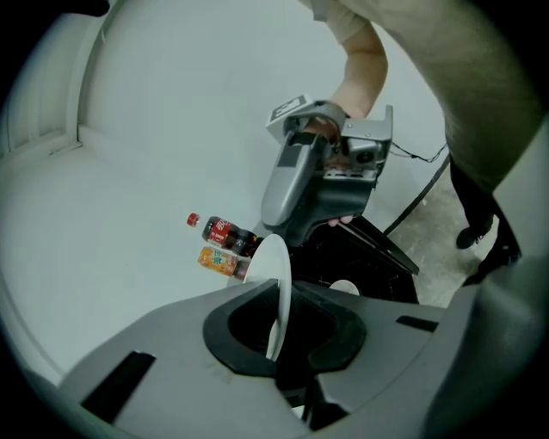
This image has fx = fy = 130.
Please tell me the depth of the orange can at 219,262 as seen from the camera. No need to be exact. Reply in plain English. Along the camera's viewing axis, the orange can at 219,262 is 35 cm out.
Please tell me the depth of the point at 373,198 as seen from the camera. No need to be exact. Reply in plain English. Along the camera's viewing axis, the point at 373,198 is 67 cm out.
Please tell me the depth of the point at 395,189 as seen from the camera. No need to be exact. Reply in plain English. Along the camera's viewing axis, the point at 395,189 is 63 cm out.
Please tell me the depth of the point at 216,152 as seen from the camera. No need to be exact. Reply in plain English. Along the camera's viewing axis, the point at 216,152 is 56 cm out.
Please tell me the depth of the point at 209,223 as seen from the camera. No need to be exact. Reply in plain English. Along the camera's viewing axis, the point at 209,223 is 26 cm out.
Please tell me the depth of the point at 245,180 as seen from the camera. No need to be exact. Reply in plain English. Along the camera's viewing axis, the point at 245,180 is 64 cm out.
